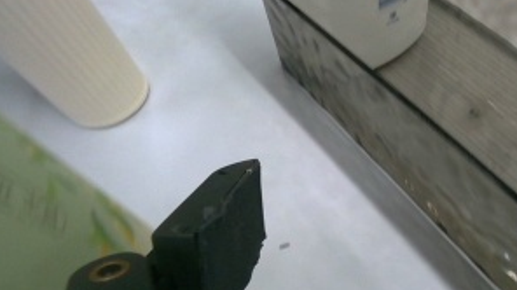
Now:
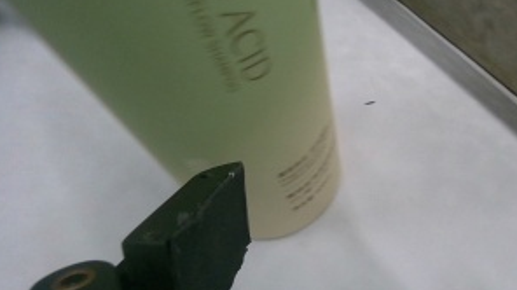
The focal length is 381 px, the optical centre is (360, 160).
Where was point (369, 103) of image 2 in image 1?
[284, 247]
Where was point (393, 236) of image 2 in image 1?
out of view
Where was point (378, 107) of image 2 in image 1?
[293, 251]
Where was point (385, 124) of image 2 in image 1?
[299, 275]
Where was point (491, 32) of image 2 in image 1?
[412, 170]
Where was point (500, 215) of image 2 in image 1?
out of view
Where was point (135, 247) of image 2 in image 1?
on the gripper
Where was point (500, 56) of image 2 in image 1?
[424, 194]
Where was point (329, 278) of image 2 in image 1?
out of view
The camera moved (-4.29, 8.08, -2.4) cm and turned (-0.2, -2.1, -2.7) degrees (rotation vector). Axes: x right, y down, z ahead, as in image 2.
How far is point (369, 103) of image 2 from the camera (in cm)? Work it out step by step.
Match in image 1: (284, 247)
Lens distortion: small
Corrected for the turn = (284, 247) rotated by (0.2, 2.1, 2.7) degrees = (295, 242)
Disparity in y = 242 - 103 = 139 px
Pixels from centre = 242 - 160 = 82 px
Depth = (focal length * move down - pixels from centre * move ahead) / disparity = (381 * 8.08 - 82 * (-2.4)) / 139 = (3078.48 - (-196.8)) / 139 = 3275.28 / 139 = 23.6 cm
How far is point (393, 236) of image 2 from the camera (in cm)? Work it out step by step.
Match in image 1: out of view, so can't triangulate
Depth by eye ~ 19.4 cm
